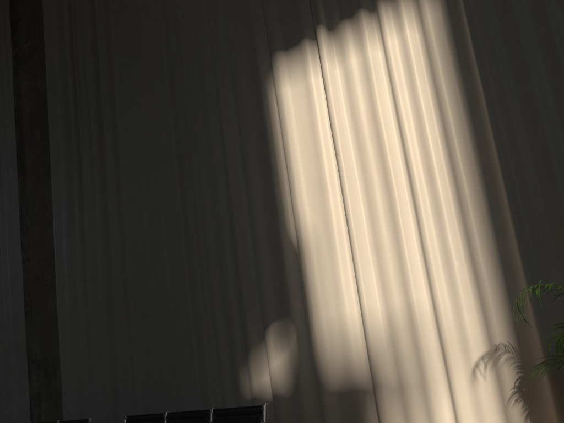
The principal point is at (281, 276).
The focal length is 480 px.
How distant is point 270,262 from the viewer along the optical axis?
513cm

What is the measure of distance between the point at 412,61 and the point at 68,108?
211 inches

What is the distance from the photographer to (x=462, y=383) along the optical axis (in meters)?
4.01

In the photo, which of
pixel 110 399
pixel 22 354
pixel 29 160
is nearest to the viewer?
pixel 110 399

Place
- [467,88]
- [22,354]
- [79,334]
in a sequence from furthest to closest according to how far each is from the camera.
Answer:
[22,354] > [79,334] > [467,88]

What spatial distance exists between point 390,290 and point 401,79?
1.96 metres

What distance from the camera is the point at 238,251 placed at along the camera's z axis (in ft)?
17.4

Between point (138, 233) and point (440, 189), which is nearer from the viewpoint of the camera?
point (440, 189)

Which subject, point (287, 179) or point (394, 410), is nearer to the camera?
point (394, 410)

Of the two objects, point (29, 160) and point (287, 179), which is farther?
point (29, 160)

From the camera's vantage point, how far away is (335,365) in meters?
4.64

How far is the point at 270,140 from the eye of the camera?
5.22m

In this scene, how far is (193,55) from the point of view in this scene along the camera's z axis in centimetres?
598

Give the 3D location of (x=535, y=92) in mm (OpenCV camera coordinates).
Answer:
(2010, -1463, 3844)

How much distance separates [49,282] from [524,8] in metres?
7.04

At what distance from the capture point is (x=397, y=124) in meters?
4.52

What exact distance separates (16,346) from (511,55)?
25.1 feet

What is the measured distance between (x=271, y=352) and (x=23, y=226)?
17.8 feet

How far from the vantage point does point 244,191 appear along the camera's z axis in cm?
547

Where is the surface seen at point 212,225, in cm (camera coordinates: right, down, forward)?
(-81, -60, 563)

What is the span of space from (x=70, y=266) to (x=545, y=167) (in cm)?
606

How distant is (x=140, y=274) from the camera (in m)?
6.18

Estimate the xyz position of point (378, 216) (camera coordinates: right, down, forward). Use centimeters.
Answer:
(90, -56, 452)
